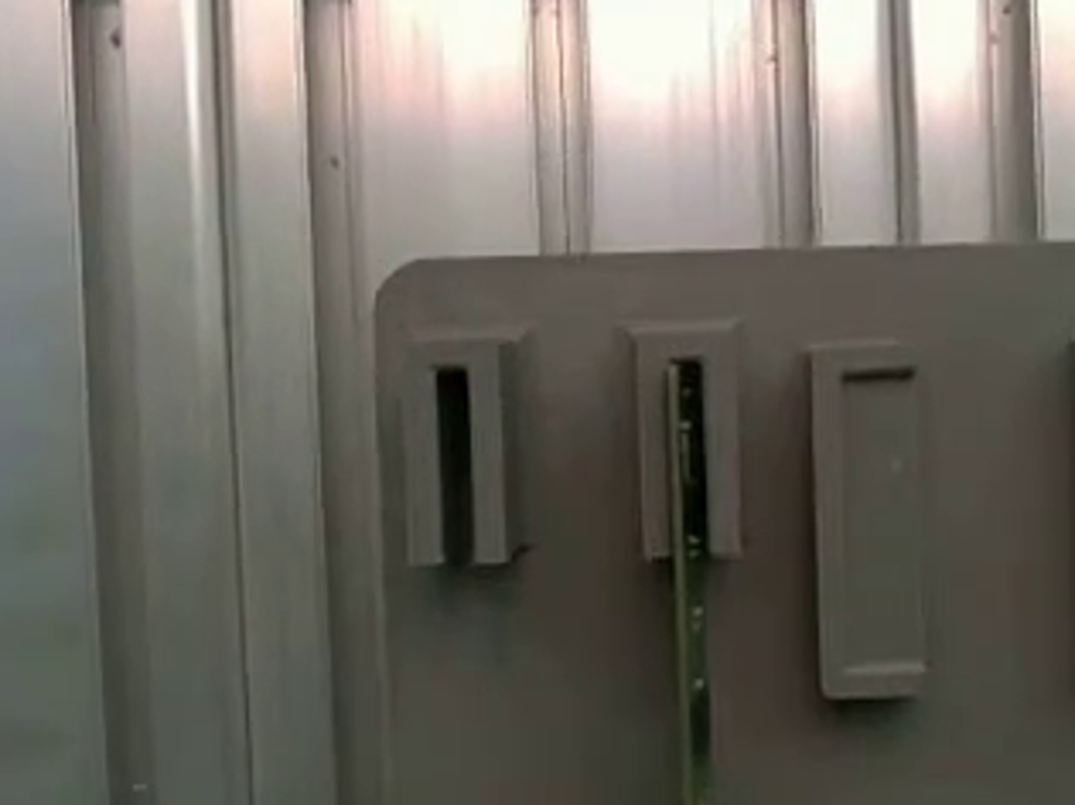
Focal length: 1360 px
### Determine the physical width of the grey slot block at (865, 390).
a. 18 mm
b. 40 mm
a

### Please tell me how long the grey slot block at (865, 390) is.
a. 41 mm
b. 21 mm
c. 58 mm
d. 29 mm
c

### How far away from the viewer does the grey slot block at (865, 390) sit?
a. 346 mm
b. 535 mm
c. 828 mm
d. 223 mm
d

